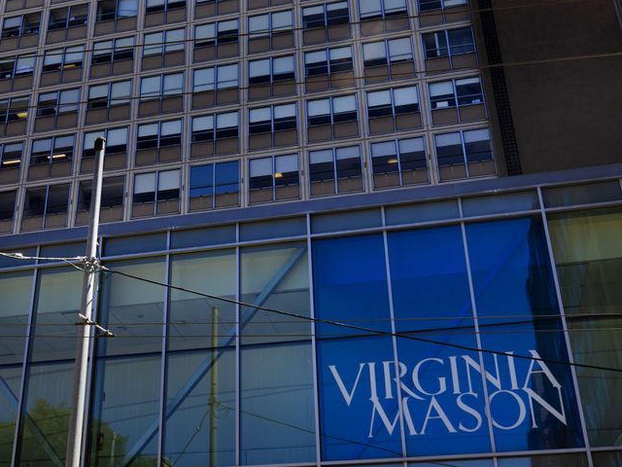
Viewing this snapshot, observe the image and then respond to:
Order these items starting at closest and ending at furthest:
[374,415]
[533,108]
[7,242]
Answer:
[374,415]
[7,242]
[533,108]

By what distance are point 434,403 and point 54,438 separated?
27.1 feet

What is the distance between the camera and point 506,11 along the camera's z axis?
151 ft

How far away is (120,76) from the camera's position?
46519mm

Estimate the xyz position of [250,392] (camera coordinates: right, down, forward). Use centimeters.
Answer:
(-130, 340, 1584)

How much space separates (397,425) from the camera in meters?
15.0

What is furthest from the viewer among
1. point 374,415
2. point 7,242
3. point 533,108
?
point 533,108

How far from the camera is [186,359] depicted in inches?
645

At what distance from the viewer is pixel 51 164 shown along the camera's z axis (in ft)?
147

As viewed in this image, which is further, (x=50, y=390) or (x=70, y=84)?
(x=70, y=84)

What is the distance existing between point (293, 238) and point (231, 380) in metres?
3.54

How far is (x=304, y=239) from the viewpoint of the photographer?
17.2 metres

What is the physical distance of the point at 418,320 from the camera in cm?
1581

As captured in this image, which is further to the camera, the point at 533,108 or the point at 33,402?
the point at 533,108

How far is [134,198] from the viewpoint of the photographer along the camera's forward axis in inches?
1691

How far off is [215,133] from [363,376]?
30246 millimetres

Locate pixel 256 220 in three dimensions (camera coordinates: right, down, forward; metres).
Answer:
(-1.30, -0.31, 17.53)

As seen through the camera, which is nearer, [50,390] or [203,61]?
[50,390]

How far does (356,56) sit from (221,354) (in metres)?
31.3

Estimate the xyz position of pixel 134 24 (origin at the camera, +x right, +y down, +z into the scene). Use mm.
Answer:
(-11349, -13409, 47797)

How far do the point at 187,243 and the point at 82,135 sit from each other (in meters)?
30.4

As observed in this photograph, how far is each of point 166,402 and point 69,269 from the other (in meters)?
4.40

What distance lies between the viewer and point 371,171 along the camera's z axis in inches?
1609
